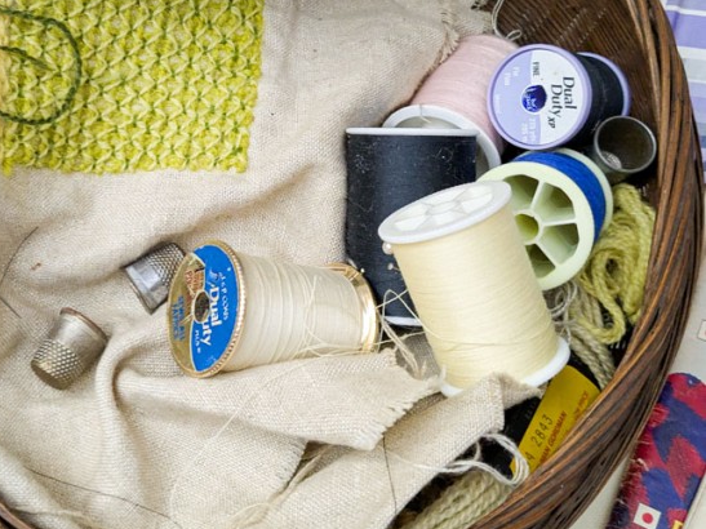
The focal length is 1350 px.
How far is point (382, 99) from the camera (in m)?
0.401
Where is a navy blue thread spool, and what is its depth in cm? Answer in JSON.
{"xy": [394, 189], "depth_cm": 37.5}
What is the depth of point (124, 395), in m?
0.370
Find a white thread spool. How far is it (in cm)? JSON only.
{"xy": [475, 285], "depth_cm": 33.5}
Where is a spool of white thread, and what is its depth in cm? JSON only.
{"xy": [263, 311], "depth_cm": 35.3}
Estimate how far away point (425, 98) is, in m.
0.404
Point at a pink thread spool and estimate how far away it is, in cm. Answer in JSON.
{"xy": [461, 94], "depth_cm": 39.7}
